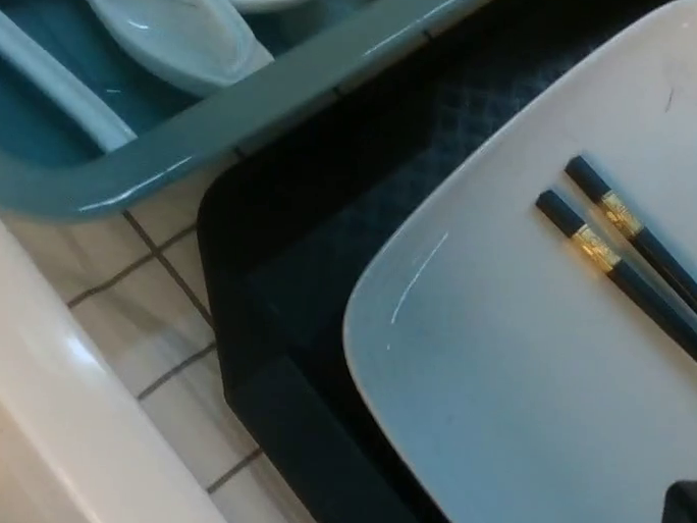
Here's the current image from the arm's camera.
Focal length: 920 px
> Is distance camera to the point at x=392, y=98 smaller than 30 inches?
yes
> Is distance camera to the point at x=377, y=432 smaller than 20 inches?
yes
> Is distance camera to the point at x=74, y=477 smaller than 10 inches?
yes
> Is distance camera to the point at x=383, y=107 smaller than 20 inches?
yes
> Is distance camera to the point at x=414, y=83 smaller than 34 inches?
yes
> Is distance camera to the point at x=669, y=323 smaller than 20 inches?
yes
